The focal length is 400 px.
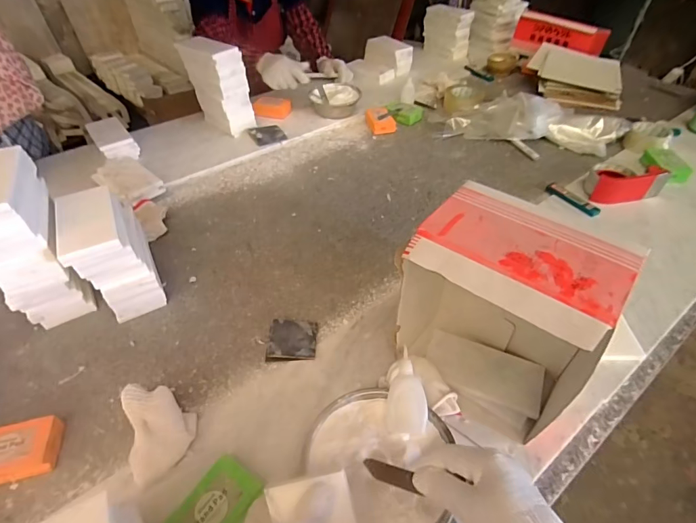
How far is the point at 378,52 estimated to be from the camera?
1407mm

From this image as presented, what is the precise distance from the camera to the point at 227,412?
0.520 m

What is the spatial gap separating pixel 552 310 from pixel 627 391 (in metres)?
0.341

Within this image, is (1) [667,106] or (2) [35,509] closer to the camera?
(2) [35,509]

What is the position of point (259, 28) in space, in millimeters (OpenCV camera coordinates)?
(-317, -837, 1433)

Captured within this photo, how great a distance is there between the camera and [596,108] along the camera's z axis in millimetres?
1211

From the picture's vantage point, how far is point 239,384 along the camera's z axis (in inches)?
21.74

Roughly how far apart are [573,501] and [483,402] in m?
0.991

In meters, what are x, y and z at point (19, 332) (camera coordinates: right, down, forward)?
(-0.518, 0.113, 0.630)

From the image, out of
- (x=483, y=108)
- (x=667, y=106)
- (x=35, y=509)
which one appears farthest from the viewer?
(x=667, y=106)

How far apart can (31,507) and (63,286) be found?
11.39 inches

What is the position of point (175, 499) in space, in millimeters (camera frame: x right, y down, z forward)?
(-192, 265, 445)

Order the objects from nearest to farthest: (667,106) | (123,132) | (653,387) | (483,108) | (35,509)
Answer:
(35,509)
(123,132)
(483,108)
(667,106)
(653,387)

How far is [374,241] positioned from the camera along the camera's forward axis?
0.771m

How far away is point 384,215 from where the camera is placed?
2.731 ft

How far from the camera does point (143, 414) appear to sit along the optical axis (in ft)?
1.557

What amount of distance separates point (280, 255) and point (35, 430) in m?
0.422

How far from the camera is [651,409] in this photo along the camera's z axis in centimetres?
138.9

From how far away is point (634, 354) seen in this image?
22.52 inches

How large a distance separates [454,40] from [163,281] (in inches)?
52.70

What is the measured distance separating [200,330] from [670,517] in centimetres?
143.5

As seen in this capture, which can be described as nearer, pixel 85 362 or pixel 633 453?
pixel 85 362
